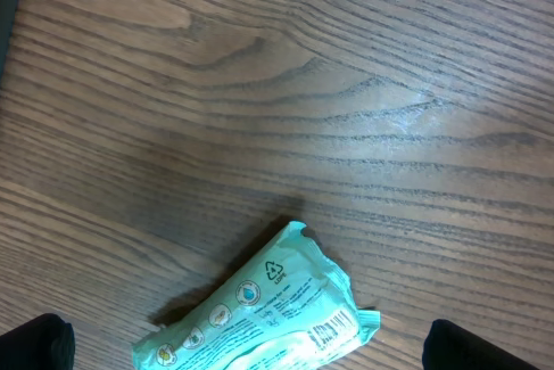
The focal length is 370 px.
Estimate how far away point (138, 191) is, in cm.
21.3
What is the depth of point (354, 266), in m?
0.21
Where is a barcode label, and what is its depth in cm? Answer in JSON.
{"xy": [337, 330], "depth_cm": 19.7}
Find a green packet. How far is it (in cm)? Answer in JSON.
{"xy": [279, 322], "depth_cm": 19.3}
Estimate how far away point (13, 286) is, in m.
0.23
